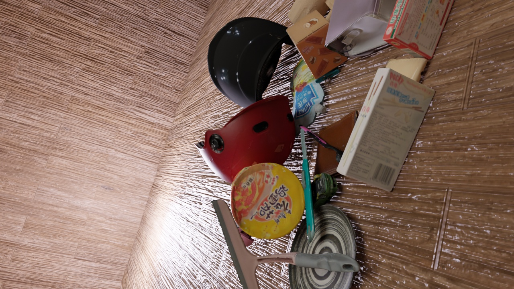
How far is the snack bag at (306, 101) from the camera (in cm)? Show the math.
Edge pixels: (302, 58), (311, 124)
Physical size ≈ 15.0 cm
Size in the image = sqrt((311 - 302)^2 + (124 - 58)^2) = 67 px
Focal length ≈ 370 px
Distance = focal length * physical size / size in the image = 370 * 15.0 / 67 = 82.8 cm
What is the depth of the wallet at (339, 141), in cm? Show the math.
Edge pixels: (355, 110), (332, 175)
Physical size ≈ 12.3 cm
Size in the image = sqrt((355 - 332)^2 + (175 - 110)^2) = 69 px
Distance = focal length * physical size / size in the image = 370 * 12.3 / 69 = 66.0 cm
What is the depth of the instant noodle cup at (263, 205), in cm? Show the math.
Edge pixels: (267, 162), (267, 239)
Physical size ≈ 14.8 cm
Size in the image = 239 - 162 = 77 px
Distance = focal length * physical size / size in the image = 370 * 14.8 / 77 = 71.1 cm
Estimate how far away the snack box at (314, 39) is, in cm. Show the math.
Edge pixels: (301, 18), (333, 69)
Physical size ≈ 12.5 cm
Size in the image = sqrt((333 - 301)^2 + (69 - 18)^2) = 60 px
Distance = focal length * physical size / size in the image = 370 * 12.5 / 60 = 77.1 cm
